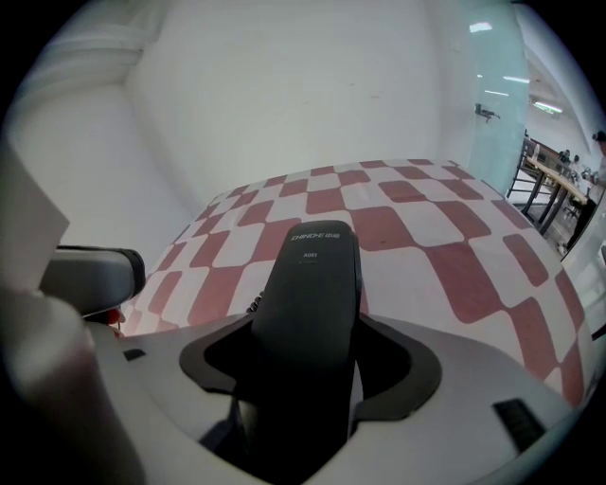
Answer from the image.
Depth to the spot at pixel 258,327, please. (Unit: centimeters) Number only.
8.8
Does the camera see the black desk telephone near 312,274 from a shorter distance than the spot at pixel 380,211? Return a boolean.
True
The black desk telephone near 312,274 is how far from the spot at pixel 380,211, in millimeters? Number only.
151
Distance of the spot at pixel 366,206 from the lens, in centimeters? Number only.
20.2
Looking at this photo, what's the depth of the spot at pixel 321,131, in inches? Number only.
22.0
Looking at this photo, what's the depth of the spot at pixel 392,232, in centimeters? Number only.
15.6
